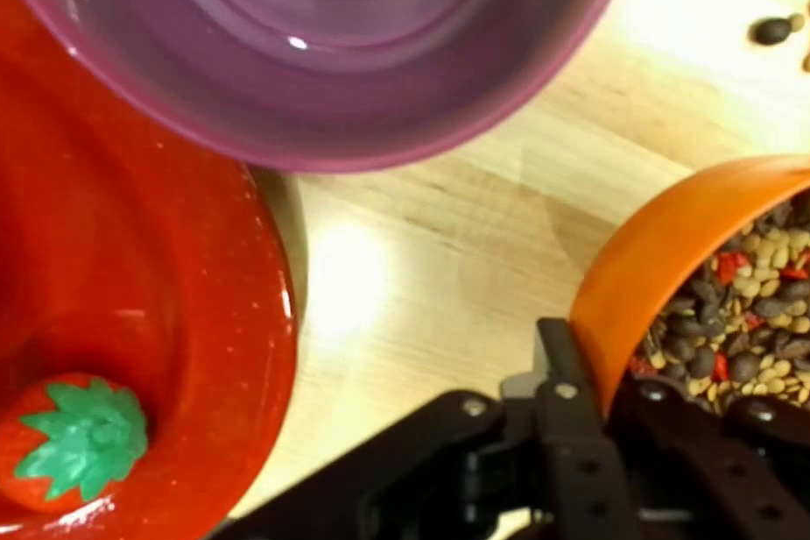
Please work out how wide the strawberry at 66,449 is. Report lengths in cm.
3.9
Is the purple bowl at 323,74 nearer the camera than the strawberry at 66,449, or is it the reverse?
purple bowl
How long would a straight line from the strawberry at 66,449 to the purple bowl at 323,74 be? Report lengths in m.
0.138
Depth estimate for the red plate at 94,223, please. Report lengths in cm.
19.9
